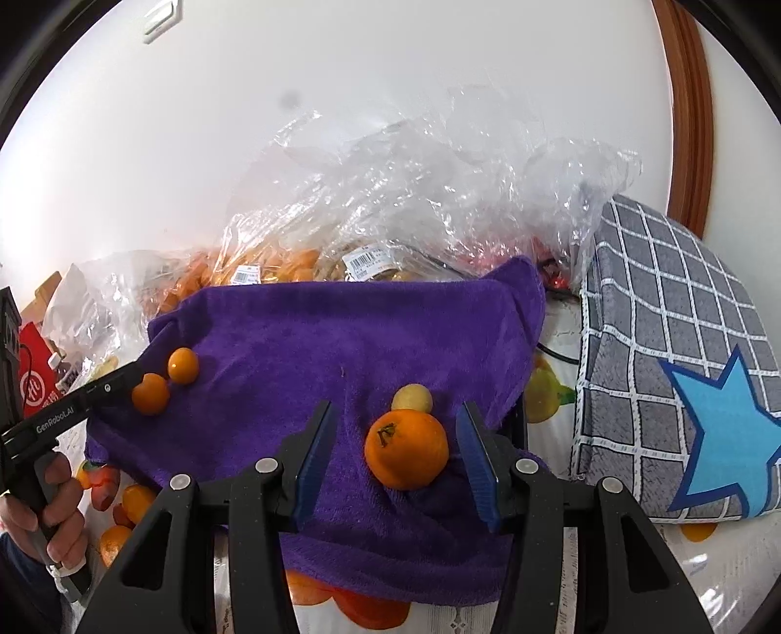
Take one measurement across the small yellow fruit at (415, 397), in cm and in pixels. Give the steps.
Real size ≈ 2.3 cm
Endpoints: (394, 396), (432, 399)
Size in the image = √((432 − 394)² + (399 − 396)²) = 38 px
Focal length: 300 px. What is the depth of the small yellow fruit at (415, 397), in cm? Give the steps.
Depth = focal length × real size / size in the image = 300 × 2.3 / 38 = 18.2 cm
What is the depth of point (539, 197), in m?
0.202
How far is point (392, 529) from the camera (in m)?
0.125
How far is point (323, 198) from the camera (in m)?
0.327
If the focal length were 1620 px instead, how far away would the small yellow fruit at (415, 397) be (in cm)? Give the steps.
Depth = focal length × real size / size in the image = 1620 × 2.3 / 38 = 98.1 cm
